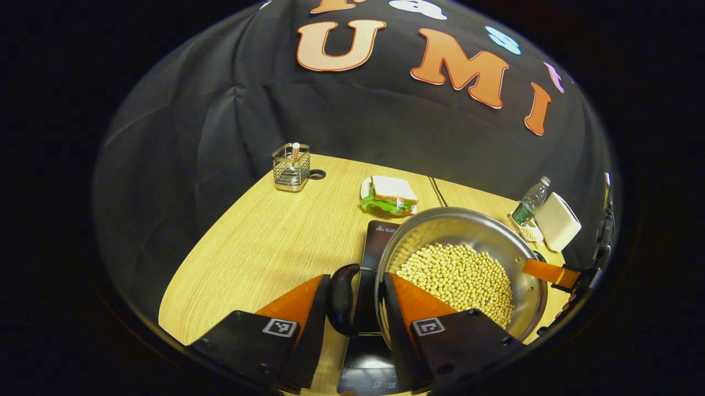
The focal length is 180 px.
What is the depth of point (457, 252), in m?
0.232
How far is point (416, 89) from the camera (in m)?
0.440
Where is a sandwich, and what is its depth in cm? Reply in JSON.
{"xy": [388, 194], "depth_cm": 37.8}
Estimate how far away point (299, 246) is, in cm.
28.2
